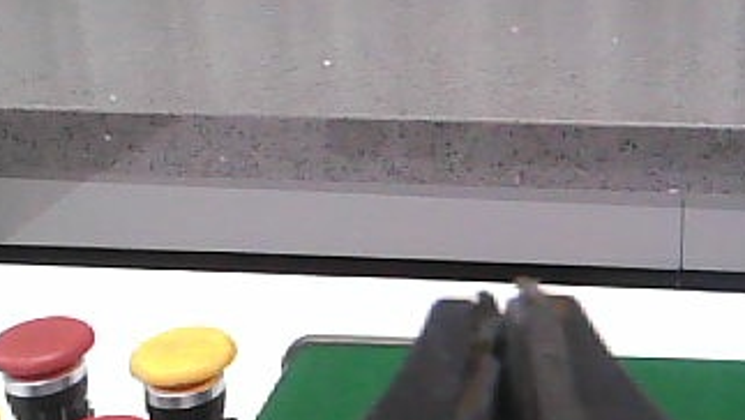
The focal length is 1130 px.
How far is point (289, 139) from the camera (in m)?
0.631
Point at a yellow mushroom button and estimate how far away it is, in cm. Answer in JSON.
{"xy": [190, 356], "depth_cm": 41.5}
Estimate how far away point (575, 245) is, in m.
0.630
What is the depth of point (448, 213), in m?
0.634
